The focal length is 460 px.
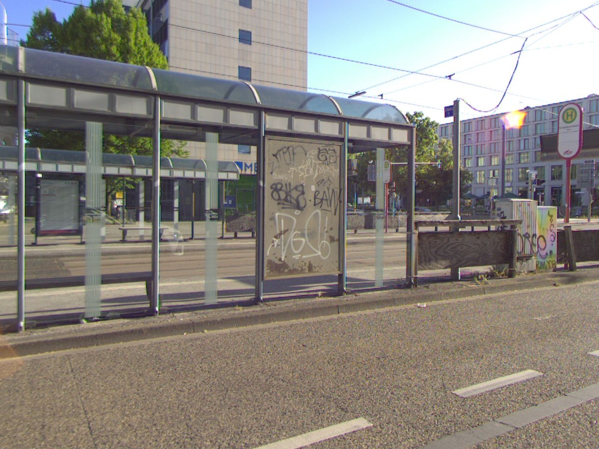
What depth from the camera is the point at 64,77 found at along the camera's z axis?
15.6ft

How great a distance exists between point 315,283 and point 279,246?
1308 millimetres

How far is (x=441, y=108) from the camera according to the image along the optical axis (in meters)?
8.59

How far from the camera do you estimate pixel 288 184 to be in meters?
6.35

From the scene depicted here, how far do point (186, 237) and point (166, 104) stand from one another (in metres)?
11.7

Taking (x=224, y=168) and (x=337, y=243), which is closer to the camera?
(x=337, y=243)

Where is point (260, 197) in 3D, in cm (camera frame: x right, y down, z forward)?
(-52, -35, 611)

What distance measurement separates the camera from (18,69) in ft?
15.0

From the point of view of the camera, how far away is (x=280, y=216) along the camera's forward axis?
6.35 metres

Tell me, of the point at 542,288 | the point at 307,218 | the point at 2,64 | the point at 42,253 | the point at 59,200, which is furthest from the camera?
the point at 59,200

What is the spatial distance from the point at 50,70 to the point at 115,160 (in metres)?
10.7

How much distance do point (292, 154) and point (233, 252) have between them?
7.75 metres

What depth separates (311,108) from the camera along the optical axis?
645 cm

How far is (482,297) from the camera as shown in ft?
23.2

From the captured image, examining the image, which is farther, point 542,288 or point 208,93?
point 542,288

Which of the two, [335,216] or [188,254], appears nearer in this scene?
[335,216]

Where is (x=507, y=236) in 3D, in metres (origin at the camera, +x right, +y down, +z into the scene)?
(3.95, 0.21, 8.84)

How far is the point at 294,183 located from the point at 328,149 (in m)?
0.74

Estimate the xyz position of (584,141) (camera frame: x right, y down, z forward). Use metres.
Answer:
(7.10, -1.99, 11.53)

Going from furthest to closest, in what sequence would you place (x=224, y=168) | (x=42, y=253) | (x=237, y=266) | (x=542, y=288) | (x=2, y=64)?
(x=224, y=168), (x=42, y=253), (x=237, y=266), (x=542, y=288), (x=2, y=64)

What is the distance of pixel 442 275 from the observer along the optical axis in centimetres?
815

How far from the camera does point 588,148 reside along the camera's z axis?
11.5m

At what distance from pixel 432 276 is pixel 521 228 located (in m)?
2.58
